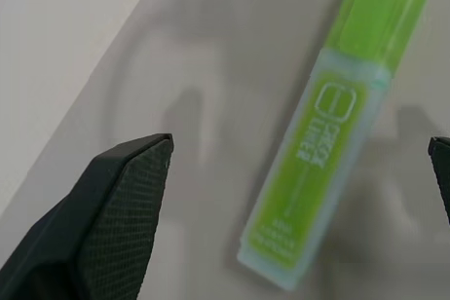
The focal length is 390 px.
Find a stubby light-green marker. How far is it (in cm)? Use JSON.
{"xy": [336, 132], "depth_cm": 12.1}
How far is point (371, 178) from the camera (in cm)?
12.9
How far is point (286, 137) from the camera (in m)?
0.130
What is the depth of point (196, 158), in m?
0.160
